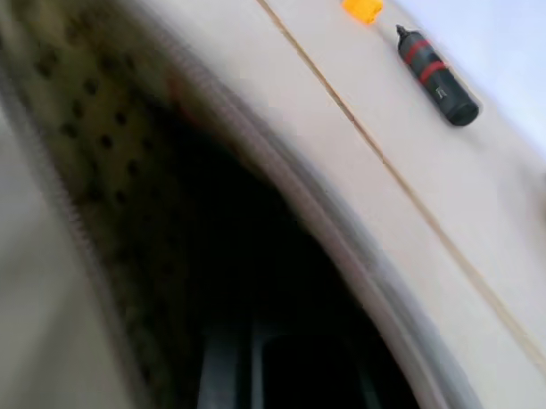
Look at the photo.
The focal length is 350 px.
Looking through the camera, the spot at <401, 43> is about 42.3 cm away.
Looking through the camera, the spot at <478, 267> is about 23.6 cm away.
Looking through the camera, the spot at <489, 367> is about 18.4 cm away.
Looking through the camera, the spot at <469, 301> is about 21.1 cm away.
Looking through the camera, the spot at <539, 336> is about 21.6 cm away.
